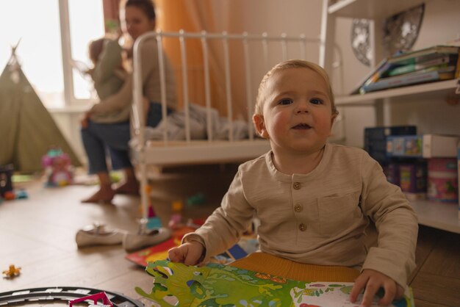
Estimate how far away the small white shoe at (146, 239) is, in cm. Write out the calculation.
Opposite edges: (122, 243), (171, 235)
True size across the line of sight ≈ 15.1 cm
Apparent size = sqrt((171 - 122)^2 + (243 - 235)^2) = 50 px
Focal length ≈ 390 px
Depth = focal length * true size / apparent size = 390 * 15.1 / 50 = 117.8 cm
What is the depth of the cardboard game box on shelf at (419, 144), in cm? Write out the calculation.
Opposite edges: (386, 145), (457, 145)
True size across the line of sight ≈ 22.0 cm
Apparent size = 457 - 386 = 71 px
Depth = focal length * true size / apparent size = 390 * 22.0 / 71 = 120.8 cm
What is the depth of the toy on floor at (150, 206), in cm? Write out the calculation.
Opposite edges: (146, 185), (152, 217)
True size across the line of sight ≈ 12.1 cm
Apparent size = sqrt((152 - 146)^2 + (217 - 185)^2) = 33 px
Depth = focal length * true size / apparent size = 390 * 12.1 / 33 = 143.0 cm
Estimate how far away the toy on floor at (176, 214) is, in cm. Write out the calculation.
Opposite edges: (179, 199), (173, 229)
True size across the line of sight ≈ 11.9 cm
Apparent size = sqrt((179 - 173)^2 + (229 - 199)^2) = 31 px
Depth = focal length * true size / apparent size = 390 * 11.9 / 31 = 149.7 cm
